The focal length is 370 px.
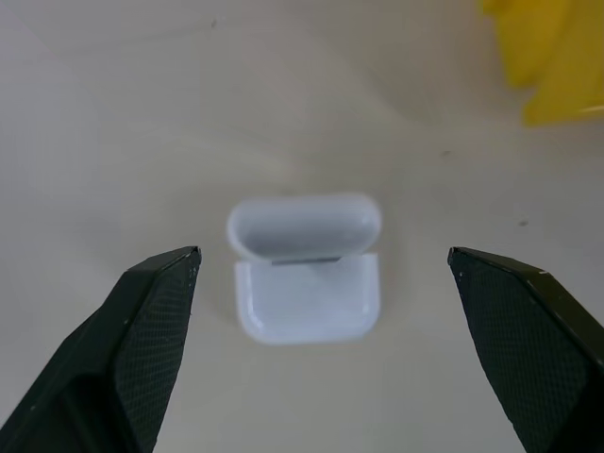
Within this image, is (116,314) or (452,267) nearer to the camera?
(116,314)

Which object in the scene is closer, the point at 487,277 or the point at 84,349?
the point at 84,349

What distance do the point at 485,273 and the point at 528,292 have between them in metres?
0.016

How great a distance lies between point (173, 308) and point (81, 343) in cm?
2.3

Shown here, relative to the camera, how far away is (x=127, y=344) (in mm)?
60

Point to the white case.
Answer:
[305,267]

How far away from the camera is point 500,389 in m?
0.077

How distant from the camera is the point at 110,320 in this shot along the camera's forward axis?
6.3 centimetres

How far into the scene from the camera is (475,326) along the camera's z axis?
0.089 meters

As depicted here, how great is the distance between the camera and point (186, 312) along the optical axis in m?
0.092

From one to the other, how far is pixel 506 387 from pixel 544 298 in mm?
22

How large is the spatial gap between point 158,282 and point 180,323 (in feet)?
0.062

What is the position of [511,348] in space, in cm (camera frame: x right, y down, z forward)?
(4.3, 2.4, 7.3)

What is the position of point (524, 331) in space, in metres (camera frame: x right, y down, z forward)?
(0.043, 0.020, 0.069)

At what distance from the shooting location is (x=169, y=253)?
9.1 centimetres

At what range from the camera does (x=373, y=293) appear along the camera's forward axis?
5.01 inches

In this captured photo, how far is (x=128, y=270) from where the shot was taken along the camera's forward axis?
75 millimetres
